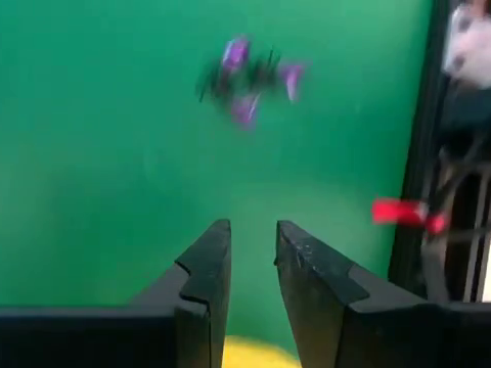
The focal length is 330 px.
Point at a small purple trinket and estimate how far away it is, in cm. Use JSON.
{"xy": [236, 51], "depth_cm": 22.3}
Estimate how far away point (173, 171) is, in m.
0.213
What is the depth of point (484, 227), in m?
0.256
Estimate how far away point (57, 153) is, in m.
0.196
